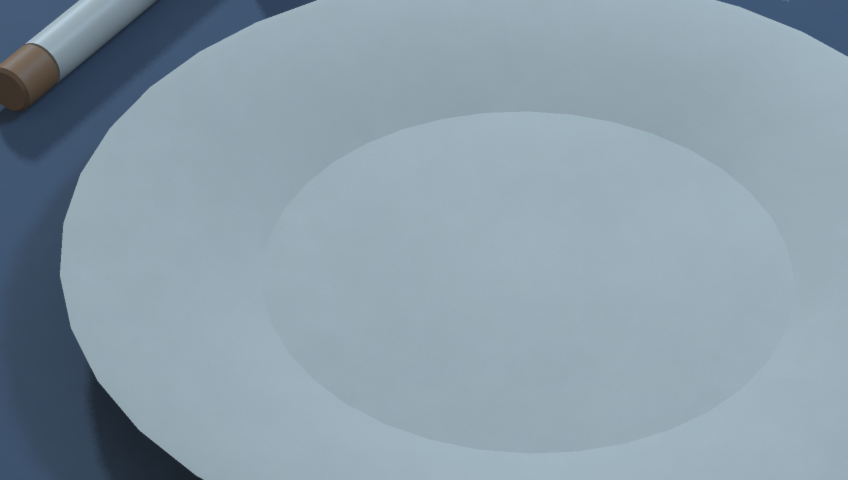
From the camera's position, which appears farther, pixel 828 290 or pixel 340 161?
pixel 340 161

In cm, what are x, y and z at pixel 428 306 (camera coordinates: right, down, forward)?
(0.1, 1.7, 71.2)

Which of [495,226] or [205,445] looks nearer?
[205,445]

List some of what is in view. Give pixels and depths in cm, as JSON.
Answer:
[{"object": "plate", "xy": [478, 246], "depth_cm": 73.1}]

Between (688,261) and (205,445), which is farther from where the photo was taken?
(688,261)

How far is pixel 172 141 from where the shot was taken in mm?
750

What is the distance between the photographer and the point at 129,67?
80.0 cm

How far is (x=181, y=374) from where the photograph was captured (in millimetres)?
679

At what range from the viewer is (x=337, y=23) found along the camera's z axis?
0.791 metres

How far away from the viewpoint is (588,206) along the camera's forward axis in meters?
0.744

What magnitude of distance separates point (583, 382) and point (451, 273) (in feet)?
0.174

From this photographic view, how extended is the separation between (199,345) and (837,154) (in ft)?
0.603

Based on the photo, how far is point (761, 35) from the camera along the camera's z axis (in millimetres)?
785

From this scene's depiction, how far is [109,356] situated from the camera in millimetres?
679

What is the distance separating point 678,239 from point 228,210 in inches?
4.68

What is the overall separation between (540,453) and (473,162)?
4.55 inches

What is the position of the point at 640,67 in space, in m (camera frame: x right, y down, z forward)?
(0.061, -0.048, 0.782)

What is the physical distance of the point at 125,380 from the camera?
0.672 m
